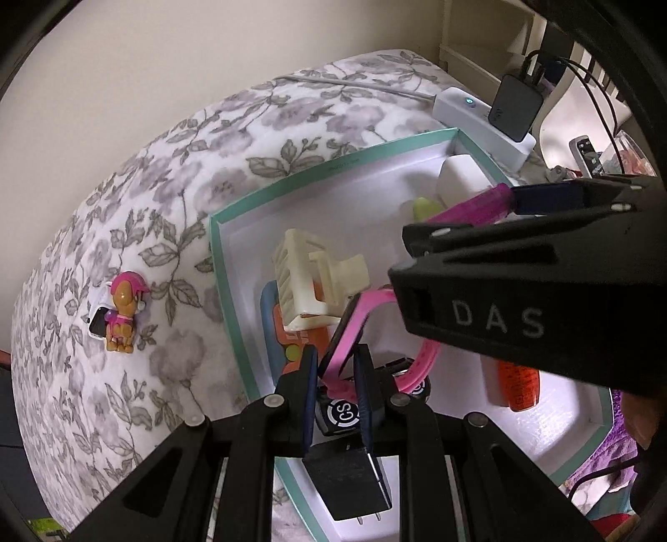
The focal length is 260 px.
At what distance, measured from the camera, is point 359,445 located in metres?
0.118

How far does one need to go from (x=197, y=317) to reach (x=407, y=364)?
160 mm

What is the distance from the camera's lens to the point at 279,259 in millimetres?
142

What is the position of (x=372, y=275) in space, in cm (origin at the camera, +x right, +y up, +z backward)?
(2.7, 0.7, -17.2)

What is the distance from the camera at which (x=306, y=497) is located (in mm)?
122

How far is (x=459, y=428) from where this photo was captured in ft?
0.212

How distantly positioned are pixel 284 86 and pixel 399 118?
0.176 metres

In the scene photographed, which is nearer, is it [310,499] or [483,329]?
[483,329]

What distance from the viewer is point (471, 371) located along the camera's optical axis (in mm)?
142

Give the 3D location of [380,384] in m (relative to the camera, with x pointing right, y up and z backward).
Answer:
(0.018, -0.036, -0.089)

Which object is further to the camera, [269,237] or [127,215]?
[127,215]

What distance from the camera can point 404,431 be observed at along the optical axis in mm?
66

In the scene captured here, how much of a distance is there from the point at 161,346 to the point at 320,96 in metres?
0.321

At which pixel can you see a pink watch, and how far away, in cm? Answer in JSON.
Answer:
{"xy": [359, 325], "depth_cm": 11.1}

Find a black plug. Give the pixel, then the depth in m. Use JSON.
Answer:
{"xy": [346, 480], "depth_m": 0.111}

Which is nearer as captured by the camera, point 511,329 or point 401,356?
point 511,329

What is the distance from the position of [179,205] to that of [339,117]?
0.194 m

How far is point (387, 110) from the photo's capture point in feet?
0.753

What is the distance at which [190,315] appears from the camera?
18.7 cm

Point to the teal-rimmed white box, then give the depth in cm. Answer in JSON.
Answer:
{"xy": [334, 171], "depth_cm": 18.6}
